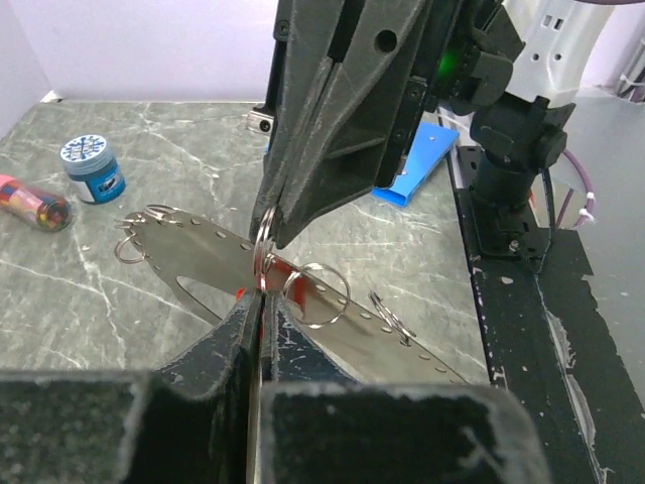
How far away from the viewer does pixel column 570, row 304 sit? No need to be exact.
0.46 meters.

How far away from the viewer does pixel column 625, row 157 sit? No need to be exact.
0.62 meters.

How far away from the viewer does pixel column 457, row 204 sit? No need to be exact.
0.56 meters.

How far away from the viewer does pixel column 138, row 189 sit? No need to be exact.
0.58 meters.

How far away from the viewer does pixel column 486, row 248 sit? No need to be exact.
0.50 meters.

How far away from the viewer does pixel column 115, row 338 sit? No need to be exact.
0.43 meters.

